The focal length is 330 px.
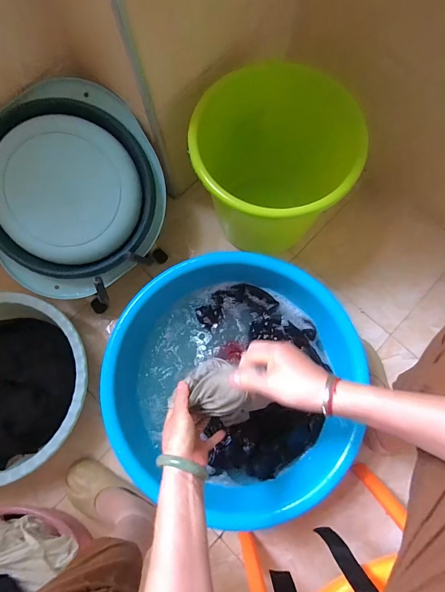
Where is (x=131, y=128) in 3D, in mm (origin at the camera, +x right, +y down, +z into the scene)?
(-182, -335, 655)

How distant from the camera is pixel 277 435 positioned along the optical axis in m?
0.640

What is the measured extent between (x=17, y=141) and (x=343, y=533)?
3.412 ft

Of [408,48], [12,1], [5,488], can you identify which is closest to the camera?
[12,1]

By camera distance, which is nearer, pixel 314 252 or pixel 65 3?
pixel 65 3

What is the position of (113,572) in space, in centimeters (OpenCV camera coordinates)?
(-14.1, 35.6, 42.3)

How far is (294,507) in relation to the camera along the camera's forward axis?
0.569m

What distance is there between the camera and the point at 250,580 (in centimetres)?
60.2

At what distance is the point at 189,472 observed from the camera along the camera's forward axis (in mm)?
392

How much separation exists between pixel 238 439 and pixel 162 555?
0.341 metres

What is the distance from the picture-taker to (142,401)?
0.691 m

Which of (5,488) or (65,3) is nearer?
(65,3)

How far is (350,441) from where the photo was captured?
0.586 meters

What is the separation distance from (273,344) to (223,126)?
0.558m

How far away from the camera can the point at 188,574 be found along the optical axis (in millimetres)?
324

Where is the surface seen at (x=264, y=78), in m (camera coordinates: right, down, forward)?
(0.081, -0.415, 0.625)

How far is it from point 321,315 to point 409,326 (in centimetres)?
26.8

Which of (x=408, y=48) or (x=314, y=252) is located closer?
(x=408, y=48)

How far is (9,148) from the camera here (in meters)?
0.615

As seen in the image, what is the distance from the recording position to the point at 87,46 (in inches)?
25.12

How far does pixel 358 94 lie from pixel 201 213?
0.447m

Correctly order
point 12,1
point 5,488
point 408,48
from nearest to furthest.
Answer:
point 12,1 < point 408,48 < point 5,488

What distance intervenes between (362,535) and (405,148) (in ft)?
2.854
